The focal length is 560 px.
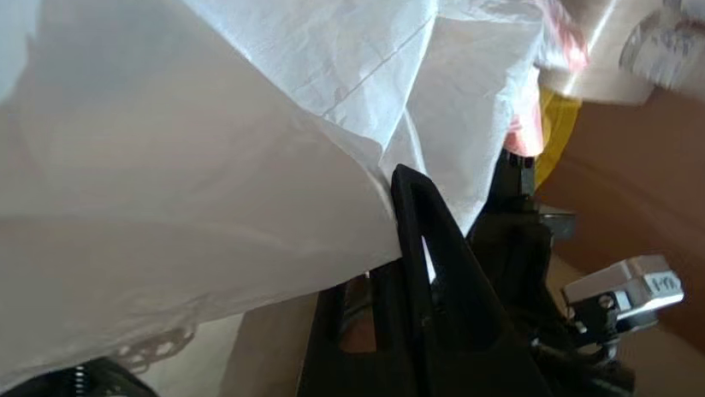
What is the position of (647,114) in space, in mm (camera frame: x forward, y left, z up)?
(946, -491, 141)

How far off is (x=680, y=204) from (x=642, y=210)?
0.059 meters

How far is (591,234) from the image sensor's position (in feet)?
3.383

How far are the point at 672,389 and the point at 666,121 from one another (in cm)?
42.4

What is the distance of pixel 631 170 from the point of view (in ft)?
3.201

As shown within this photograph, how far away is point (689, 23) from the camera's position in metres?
0.722

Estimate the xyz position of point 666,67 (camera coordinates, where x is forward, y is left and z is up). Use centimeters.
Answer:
(70.0, -38.7, 16.2)

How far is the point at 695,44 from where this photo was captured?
0.688m

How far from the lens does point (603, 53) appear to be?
2.291 feet

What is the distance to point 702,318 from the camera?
0.930 meters

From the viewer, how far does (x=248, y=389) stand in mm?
1364

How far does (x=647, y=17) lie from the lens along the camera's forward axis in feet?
2.367

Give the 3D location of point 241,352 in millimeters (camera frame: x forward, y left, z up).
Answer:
(1252, 252, -350)

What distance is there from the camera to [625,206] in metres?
0.989

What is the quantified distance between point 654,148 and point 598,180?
10.5 cm
